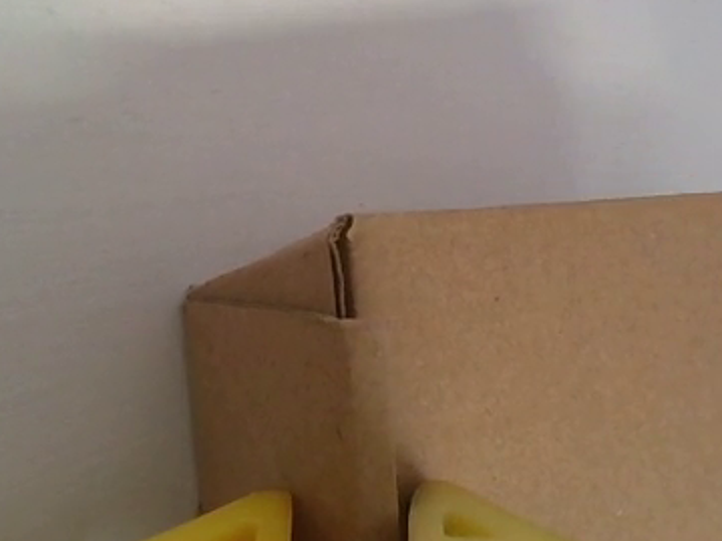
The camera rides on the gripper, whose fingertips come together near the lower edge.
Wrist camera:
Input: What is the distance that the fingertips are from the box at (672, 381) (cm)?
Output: 5.9cm.
